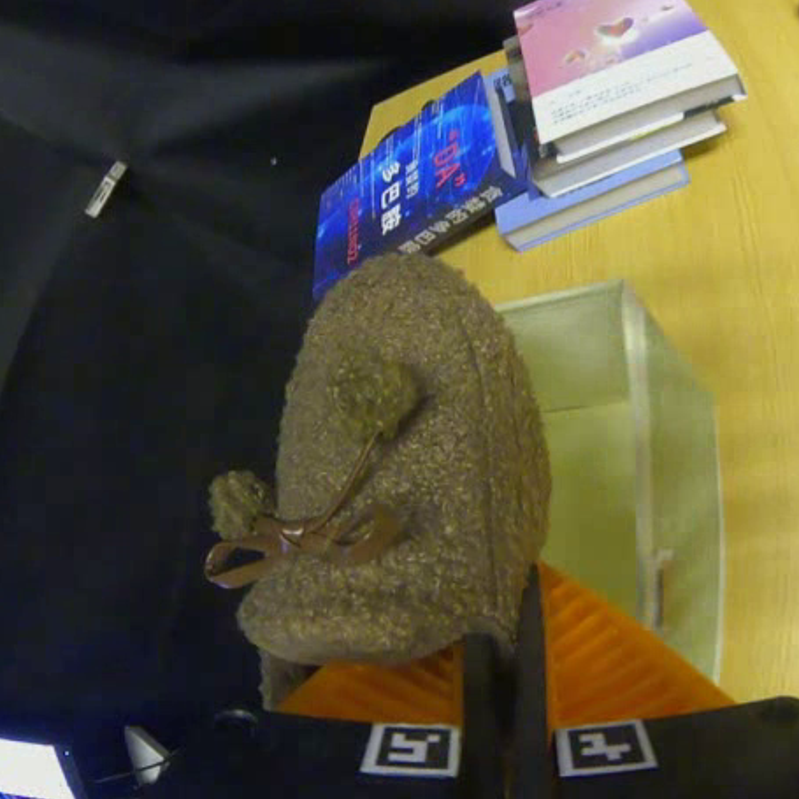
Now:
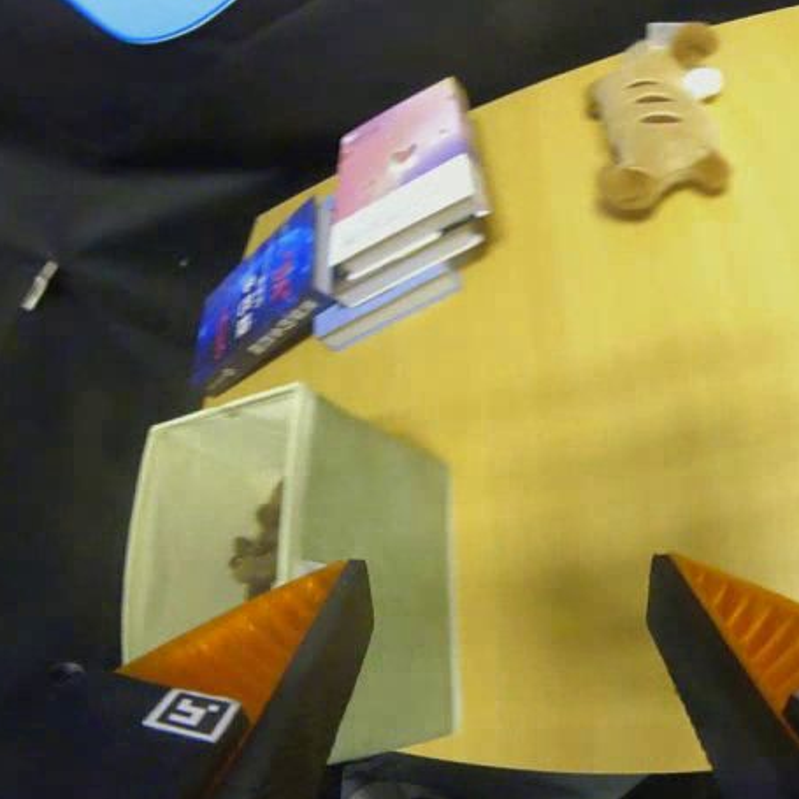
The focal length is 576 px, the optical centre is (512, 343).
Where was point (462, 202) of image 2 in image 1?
[723, 81]
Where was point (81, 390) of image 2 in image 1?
[155, 309]
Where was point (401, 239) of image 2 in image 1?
[635, 118]
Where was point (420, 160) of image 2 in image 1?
[643, 35]
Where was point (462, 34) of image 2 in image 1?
out of view
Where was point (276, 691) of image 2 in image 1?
on the gripper
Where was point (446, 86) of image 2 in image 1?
out of view
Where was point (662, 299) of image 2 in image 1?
out of view
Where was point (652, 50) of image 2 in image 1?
out of view
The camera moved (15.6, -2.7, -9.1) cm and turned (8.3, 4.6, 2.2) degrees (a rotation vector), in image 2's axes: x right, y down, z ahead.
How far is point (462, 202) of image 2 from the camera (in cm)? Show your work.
Match in image 1: (723, 81)
Lens distortion: too large to triangulate
Depth by eye ≈ 47.8 cm
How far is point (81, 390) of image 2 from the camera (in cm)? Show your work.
Match in image 1: (155, 309)
Lens distortion: too large to triangulate
Depth by eye ≈ 86.1 cm
